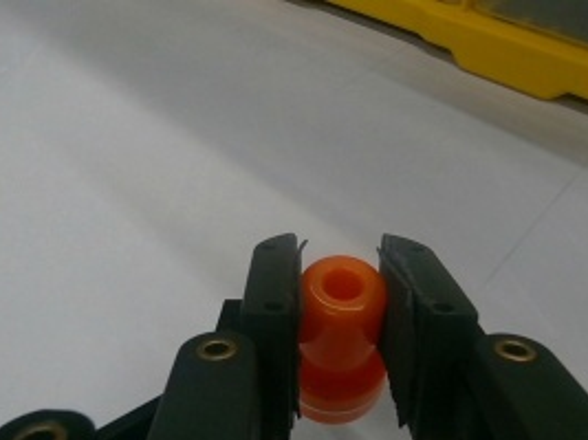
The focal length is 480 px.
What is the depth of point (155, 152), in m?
0.22
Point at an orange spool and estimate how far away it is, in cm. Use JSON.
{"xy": [338, 331], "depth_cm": 9.3}
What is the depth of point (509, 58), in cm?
23.9
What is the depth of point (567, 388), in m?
0.06
